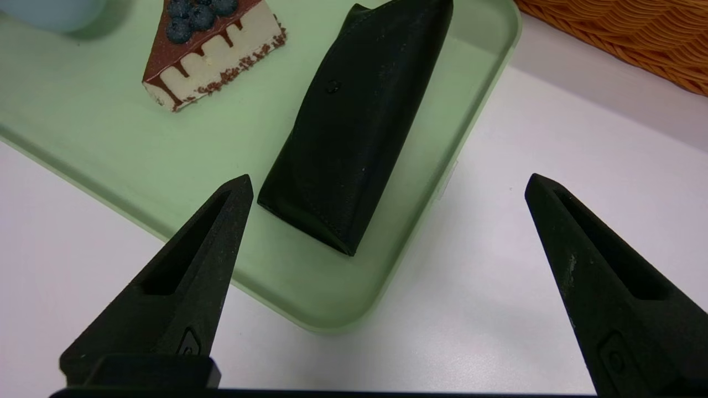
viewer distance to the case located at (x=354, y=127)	206mm
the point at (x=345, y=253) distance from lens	215mm
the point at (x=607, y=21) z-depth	231mm
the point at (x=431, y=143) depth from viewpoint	243mm
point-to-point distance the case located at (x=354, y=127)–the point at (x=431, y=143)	63mm
